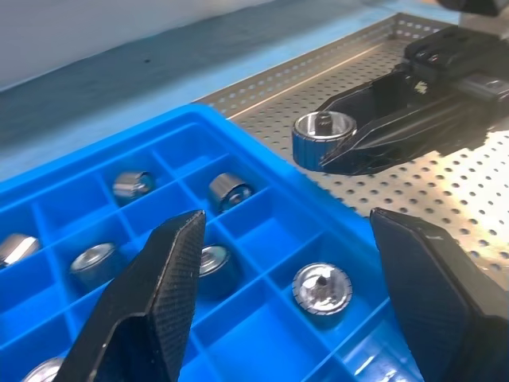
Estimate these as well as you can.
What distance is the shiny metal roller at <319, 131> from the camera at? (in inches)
~6.6 in

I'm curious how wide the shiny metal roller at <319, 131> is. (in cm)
~3.6 cm

